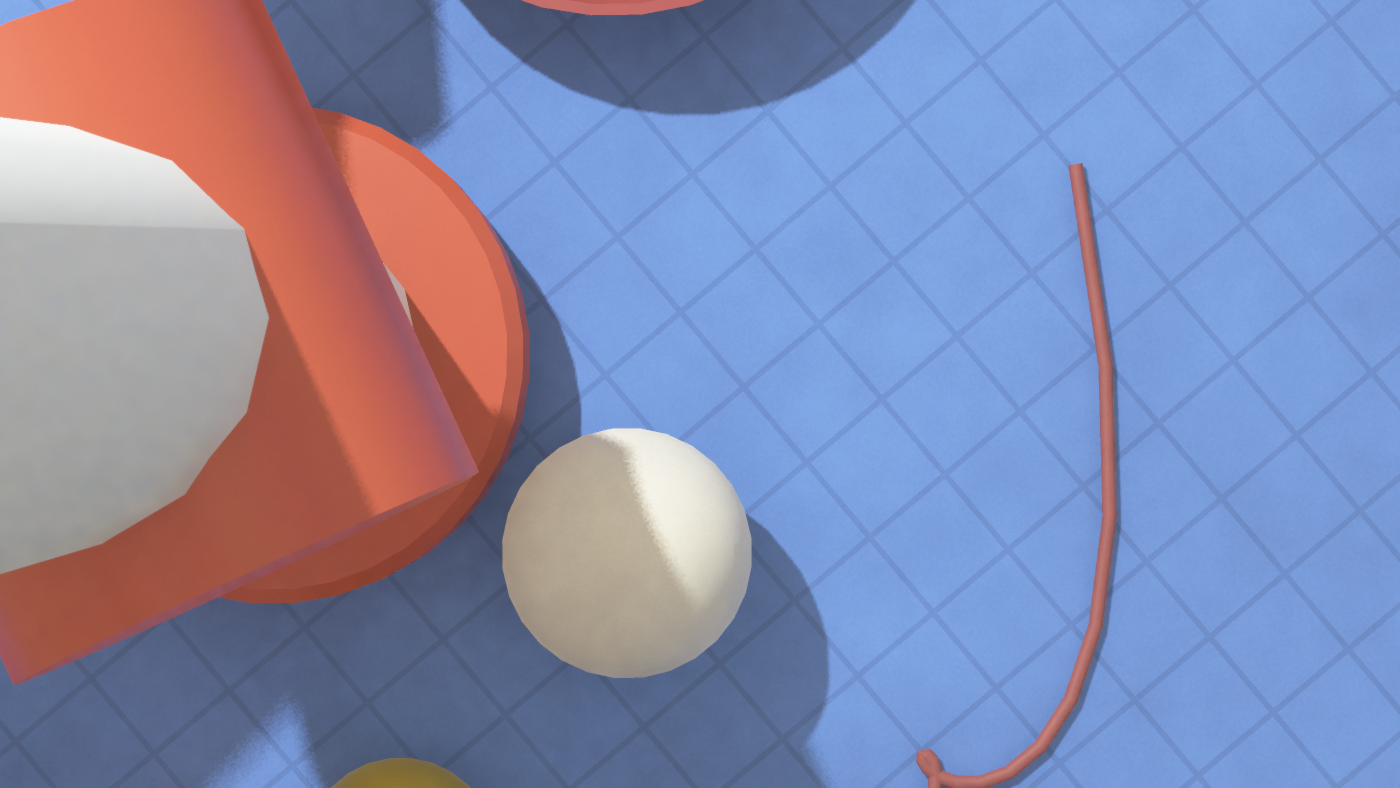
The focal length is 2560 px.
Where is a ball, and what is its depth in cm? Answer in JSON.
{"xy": [626, 553], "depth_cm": 64.9}
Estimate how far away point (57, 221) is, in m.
0.394
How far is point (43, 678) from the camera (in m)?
0.716
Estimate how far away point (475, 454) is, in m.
0.681
